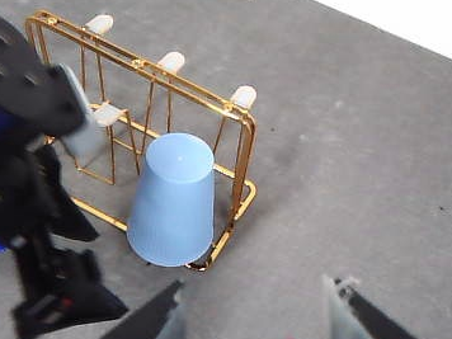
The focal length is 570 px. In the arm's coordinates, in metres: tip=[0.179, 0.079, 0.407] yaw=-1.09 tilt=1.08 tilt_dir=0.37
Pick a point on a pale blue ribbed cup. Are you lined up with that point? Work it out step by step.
Pale blue ribbed cup: pixel (172, 211)
Spot straight below the gripper: below the image
Offset right in the image ≈ -0.024 m
Offset up in the image ≈ 0.216 m
Image right, in the arm's axes = (cos(yaw), sin(yaw)) = (cos(-1.09), sin(-1.09)) = (0.462, -0.887)
Image up, in the arm's axes = (-sin(yaw), cos(yaw)) = (0.887, 0.462)
Move = offset right × image right + offset up × image up = -0.024 × (0.462, -0.887) + 0.216 × (0.887, 0.462) = (0.181, 0.121) m
Goal = tip + move = (0.179, 0.079) + (0.181, 0.121) = (0.360, 0.200) m
Length of the move = √(0.181² + 0.121²) = 0.218 m
Lined up (within 0.02 m)? 0.218 ≥ 0.02, so no
